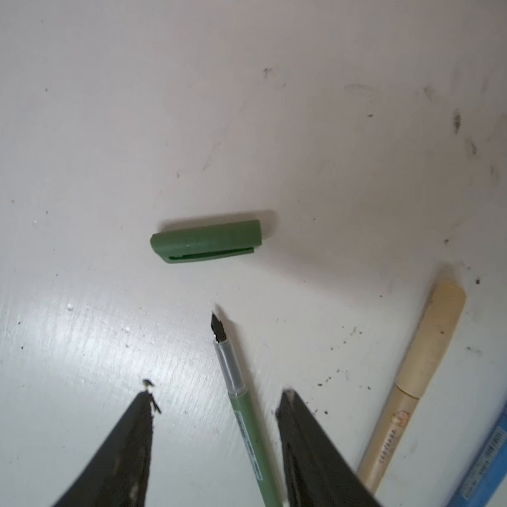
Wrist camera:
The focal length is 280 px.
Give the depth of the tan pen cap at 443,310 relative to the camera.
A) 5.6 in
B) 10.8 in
A)
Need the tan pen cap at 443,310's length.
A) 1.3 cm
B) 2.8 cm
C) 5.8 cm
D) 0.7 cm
C)
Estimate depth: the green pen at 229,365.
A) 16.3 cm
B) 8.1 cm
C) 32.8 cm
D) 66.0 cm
A)
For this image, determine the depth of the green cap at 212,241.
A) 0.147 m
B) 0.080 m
A)
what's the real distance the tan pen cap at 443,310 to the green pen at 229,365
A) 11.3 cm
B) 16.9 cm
A)
